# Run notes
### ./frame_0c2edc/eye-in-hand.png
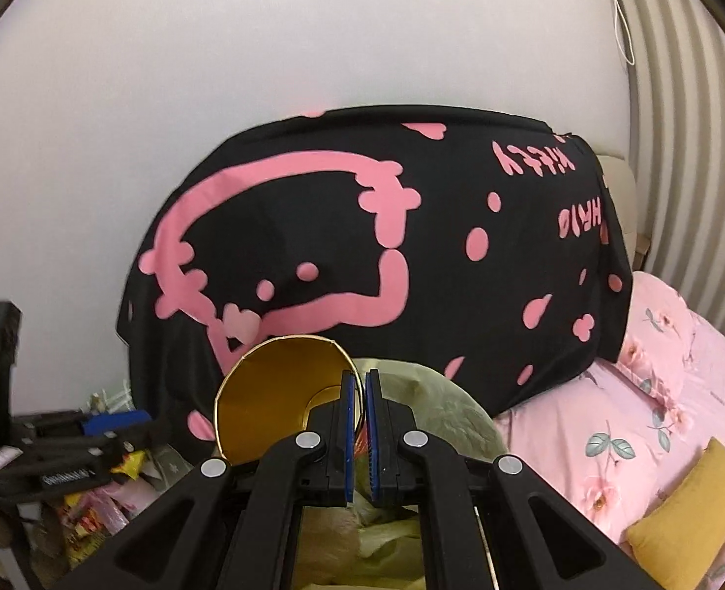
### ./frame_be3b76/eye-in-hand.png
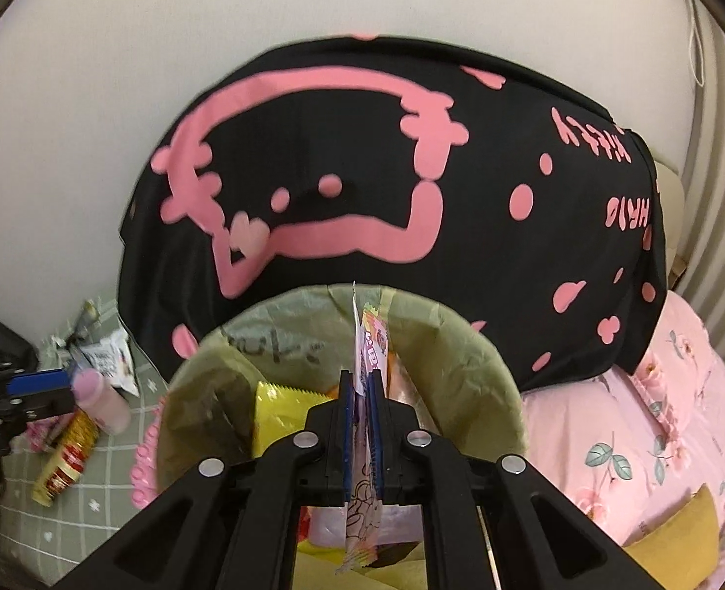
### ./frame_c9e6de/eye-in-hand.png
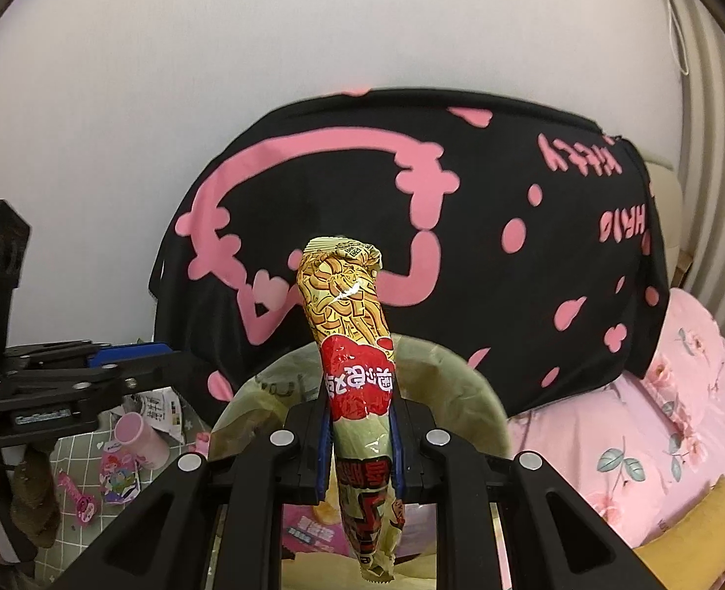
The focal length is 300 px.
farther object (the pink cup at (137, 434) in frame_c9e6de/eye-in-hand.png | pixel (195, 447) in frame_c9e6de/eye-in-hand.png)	Pixel (195, 447) in frame_c9e6de/eye-in-hand.png.
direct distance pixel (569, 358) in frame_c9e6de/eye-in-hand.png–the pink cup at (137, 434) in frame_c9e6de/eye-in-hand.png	72.8 cm.
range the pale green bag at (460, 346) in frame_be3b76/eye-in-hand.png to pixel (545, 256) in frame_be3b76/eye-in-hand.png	26.9 cm.
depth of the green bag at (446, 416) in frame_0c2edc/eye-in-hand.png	20.4 cm.
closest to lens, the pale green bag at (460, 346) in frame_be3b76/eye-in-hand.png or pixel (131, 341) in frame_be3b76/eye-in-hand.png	The pale green bag at (460, 346) in frame_be3b76/eye-in-hand.png.
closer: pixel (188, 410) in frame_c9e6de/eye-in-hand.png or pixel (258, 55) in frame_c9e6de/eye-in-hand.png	Pixel (258, 55) in frame_c9e6de/eye-in-hand.png.
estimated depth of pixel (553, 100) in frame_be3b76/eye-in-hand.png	33.0 cm.
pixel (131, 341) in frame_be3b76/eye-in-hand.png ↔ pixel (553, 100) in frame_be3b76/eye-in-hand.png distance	67.8 cm.
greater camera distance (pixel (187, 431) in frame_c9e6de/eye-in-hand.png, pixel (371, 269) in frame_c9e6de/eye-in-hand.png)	Pixel (187, 431) in frame_c9e6de/eye-in-hand.png.
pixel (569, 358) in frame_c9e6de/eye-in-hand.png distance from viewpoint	50.3 cm.
